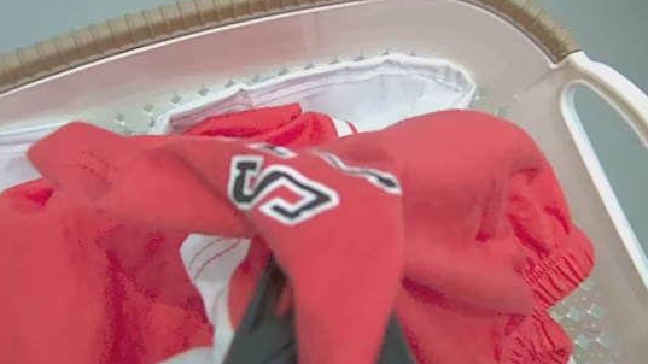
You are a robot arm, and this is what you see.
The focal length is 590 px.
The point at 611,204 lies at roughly 0.247 m from the camera.
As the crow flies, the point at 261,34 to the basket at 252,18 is 0.009 m.
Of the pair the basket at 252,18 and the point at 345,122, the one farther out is the point at 345,122.
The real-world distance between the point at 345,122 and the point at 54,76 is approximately 0.134 m.
